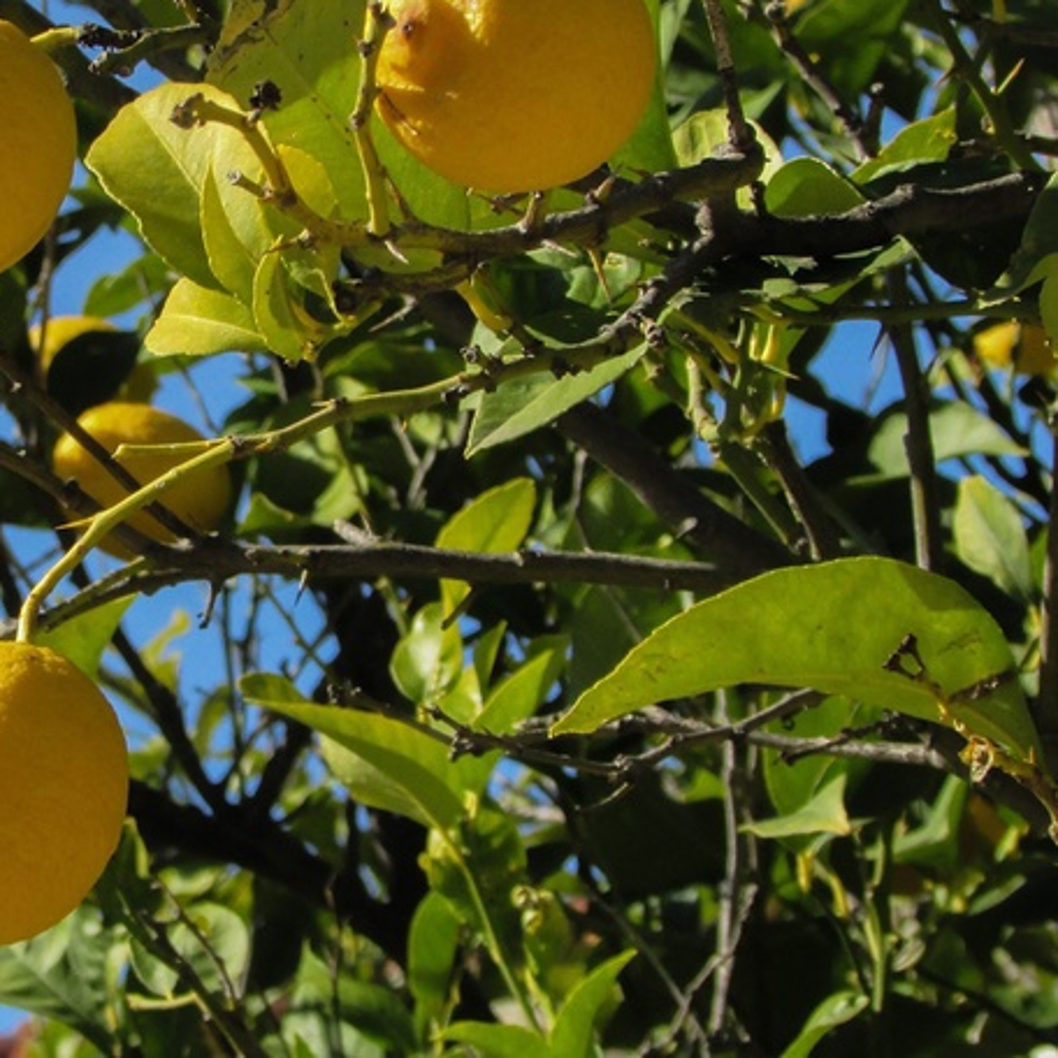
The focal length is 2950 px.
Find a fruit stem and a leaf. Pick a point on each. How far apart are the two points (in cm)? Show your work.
Fruit stem: pixel (370, 124), depth ≈ 75.0 cm
Leaf: pixel (831, 650), depth ≈ 74.1 cm
Offset across the image ≈ 17.6 cm
Depth offset = 75.0 − 74.1 = 0.9 cm
Straight-line distance = √(offset across the image² + depth offset²) = √(17.6² + 0.9²) = 17.6 cm
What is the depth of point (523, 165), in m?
0.718
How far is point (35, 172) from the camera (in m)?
0.783
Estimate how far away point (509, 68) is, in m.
0.710
